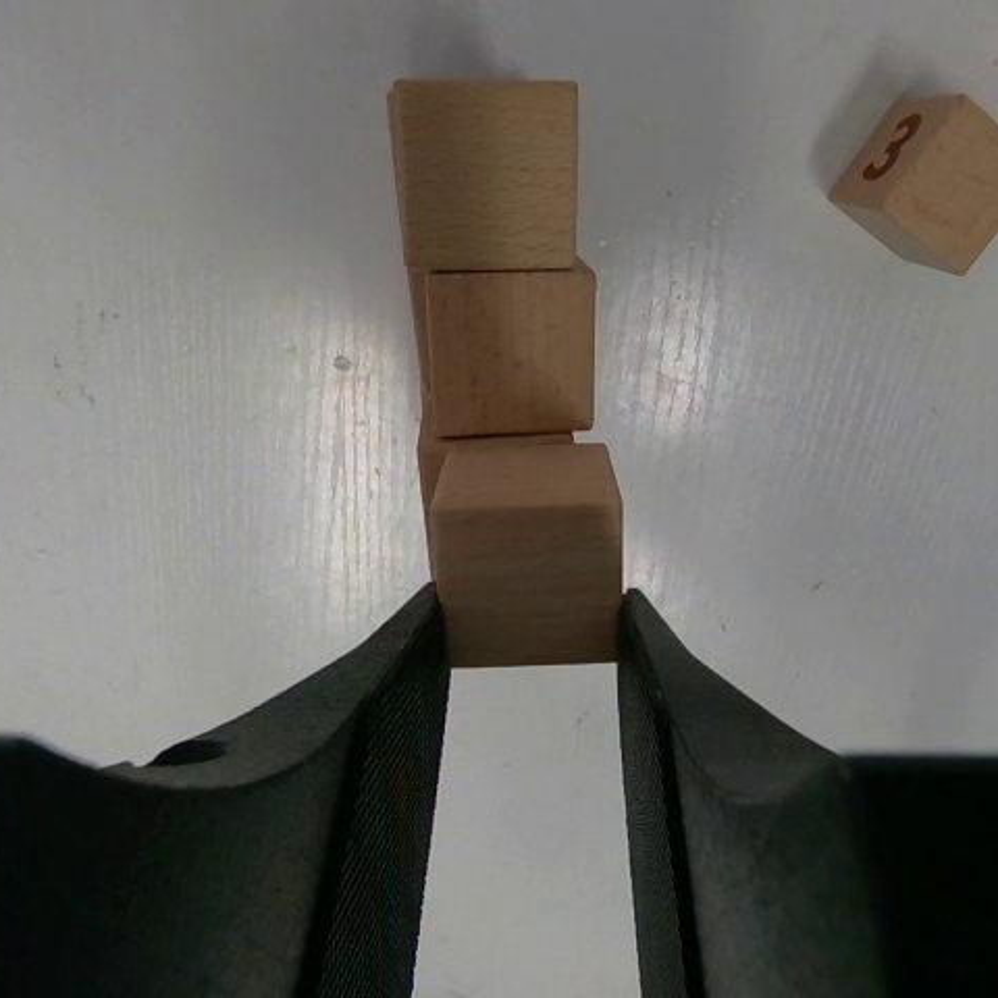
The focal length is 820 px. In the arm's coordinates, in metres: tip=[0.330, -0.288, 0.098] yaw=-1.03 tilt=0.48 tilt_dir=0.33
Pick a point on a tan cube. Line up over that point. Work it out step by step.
Tan cube: pixel (508, 333)
Going straight down, the gripper lands at: (534, 600)
Offset right in the picture ~ -0.003 m
Offset up in the picture ~ 0.045 m
Picture right, in the arm's axes = (cos(yaw), sin(yaw)) = (cos(-1.03), sin(-1.03)) = (0.515, -0.857)
Picture up, in the arm's axes = (-sin(yaw), cos(yaw)) = (0.857, 0.515)
Move = offset right * picture right + offset up * picture up = -0.003 * (0.515, -0.857) + 0.045 * (0.857, 0.515) = (0.037, 0.026) m
Target = tip + move = (0.330, -0.288) + (0.037, 0.026) = (0.367, -0.262) m
Length of the move = sqrt(0.037**2 + 0.026**2) = 0.045 m
Lined up already (within 0.02 m)? 0.045 >= 0.02, so no
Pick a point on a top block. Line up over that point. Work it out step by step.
Top block: pixel (483, 146)
Going straight down, the gripper lands at: (534, 600)
Offset right in the picture ~ -0.007 m
Offset up in the picture ~ 0.075 m
Picture right, in the arm's axes = (cos(yaw), sin(yaw)) = (cos(-1.03), sin(-1.03)) = (0.515, -0.857)
Picture up, in the arm's axes = (-sin(yaw), cos(yaw)) = (0.857, 0.515)
Move = offset right * picture right + offset up * picture up = -0.007 * (0.515, -0.857) + 0.075 * (0.857, 0.515) = (0.061, 0.045) m
Target = tip + move = (0.330, -0.288) + (0.061, 0.045) = (0.391, -0.243) m
Length of the move = sqrt(0.061**2 + 0.045**2) = 0.076 m
Lined up already (within 0.02 m)? 0.076 >= 0.02, so no
